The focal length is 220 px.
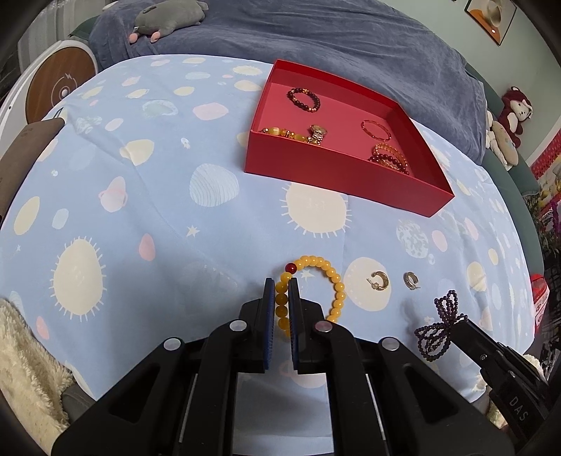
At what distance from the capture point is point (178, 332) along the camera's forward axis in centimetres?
11.8

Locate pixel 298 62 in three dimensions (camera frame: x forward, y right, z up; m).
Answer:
(0.674, 0.071, 0.655)

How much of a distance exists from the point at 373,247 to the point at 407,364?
0.485 ft

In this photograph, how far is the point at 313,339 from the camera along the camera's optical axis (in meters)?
0.075

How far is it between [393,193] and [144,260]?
0.784 feet

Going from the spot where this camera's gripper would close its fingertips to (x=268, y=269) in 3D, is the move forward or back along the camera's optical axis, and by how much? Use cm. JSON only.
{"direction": "forward", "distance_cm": 2.6}

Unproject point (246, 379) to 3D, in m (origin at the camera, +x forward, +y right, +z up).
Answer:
(0.113, -0.022, -0.098)

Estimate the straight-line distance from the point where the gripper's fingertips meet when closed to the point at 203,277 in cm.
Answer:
5.5

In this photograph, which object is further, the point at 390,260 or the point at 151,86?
the point at 151,86

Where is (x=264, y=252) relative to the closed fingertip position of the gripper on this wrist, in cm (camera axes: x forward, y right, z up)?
(3.3, -1.2, 1.6)

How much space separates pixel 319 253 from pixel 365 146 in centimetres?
19.5

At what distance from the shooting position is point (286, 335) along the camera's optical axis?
0.438 ft

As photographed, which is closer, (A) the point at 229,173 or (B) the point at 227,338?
(B) the point at 227,338

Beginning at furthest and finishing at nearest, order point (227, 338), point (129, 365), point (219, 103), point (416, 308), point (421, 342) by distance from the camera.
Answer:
1. point (219, 103)
2. point (416, 308)
3. point (421, 342)
4. point (129, 365)
5. point (227, 338)

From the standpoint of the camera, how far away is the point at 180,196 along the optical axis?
0.555ft

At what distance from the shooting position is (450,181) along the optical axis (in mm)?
317

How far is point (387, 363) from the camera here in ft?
0.180

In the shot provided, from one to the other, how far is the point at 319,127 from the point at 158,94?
0.826ft

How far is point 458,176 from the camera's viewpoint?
13.80 inches

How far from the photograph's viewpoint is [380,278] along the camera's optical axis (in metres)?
0.175

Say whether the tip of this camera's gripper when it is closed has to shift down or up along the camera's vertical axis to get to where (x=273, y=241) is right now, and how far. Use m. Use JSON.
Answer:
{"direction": "up", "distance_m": 0.024}

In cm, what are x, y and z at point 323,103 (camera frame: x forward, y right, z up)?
(31.8, 7.3, 21.2)

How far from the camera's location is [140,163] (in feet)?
0.577

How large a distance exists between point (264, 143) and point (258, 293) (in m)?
0.117

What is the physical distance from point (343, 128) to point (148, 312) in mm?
324

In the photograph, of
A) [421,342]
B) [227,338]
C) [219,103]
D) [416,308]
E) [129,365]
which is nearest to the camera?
[227,338]

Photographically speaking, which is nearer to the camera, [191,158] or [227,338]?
[227,338]
